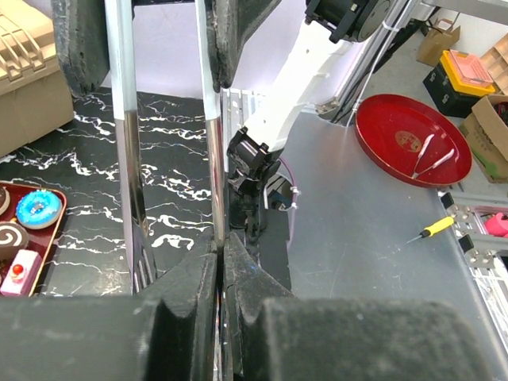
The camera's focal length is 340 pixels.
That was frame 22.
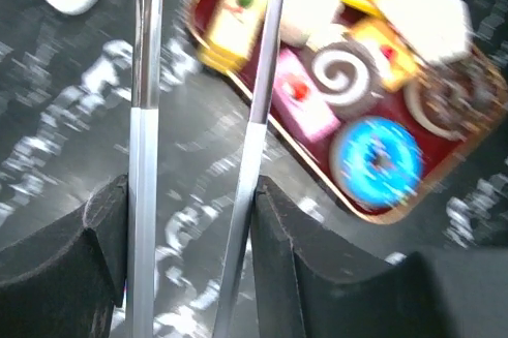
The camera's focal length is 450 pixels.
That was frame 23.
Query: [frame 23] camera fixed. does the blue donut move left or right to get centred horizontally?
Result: left
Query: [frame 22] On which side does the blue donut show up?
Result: left
